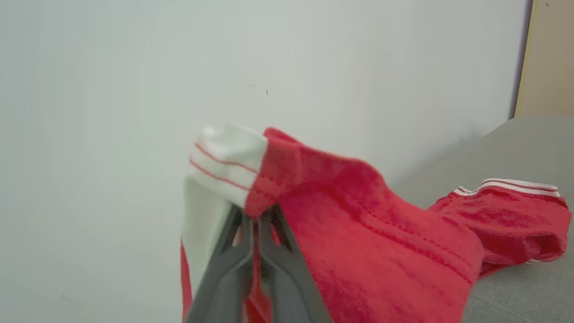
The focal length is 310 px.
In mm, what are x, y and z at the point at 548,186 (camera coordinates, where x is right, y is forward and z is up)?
(368, 471, -36)

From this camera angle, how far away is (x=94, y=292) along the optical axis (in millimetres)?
425

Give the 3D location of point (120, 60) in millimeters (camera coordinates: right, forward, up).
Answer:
(-226, 402, 139)

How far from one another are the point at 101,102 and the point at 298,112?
370 millimetres

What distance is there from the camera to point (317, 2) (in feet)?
2.049

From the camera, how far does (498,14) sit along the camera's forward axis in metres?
1.216

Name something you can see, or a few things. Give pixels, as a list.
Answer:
- jersey [367,269]

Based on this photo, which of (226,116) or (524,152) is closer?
(226,116)

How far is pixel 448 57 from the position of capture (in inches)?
40.25

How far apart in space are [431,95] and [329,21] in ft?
1.664

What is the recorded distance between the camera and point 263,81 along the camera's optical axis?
57.3cm

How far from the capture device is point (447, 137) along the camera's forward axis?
116.2 cm

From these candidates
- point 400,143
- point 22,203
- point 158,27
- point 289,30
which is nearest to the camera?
point 22,203

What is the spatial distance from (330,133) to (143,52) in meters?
0.439

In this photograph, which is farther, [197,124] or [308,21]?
[308,21]

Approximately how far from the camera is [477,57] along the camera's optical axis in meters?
1.174

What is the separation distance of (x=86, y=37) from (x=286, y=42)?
34.2 cm

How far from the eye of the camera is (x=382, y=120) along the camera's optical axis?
2.816 ft
